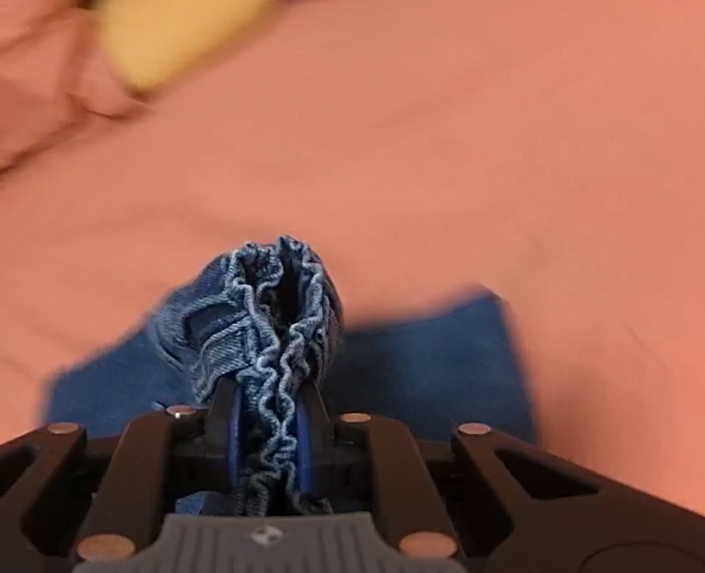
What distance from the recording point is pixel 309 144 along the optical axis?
16.16 inches

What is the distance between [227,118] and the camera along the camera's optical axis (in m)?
0.464

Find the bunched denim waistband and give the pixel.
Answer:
[276, 309]

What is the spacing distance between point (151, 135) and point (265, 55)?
0.457 feet

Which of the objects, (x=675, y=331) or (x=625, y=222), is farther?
(x=625, y=222)

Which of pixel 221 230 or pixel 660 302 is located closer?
pixel 660 302

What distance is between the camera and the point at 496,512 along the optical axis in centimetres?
7.0

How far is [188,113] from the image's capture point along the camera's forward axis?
491 millimetres

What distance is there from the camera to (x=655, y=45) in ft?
1.082

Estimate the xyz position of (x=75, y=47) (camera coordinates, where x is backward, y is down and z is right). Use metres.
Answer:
(-0.519, -0.272, -0.307)

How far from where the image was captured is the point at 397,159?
1.223ft

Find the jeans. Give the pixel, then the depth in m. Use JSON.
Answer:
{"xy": [423, 360], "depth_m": 0.300}

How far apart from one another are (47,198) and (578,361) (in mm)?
544

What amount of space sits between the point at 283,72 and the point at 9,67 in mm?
325

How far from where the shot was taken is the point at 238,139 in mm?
445

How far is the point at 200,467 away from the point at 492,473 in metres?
0.049

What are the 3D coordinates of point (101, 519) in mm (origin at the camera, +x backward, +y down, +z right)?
(-59, 30, -31)

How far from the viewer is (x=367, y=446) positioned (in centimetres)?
9.2

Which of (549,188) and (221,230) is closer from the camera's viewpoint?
(549,188)
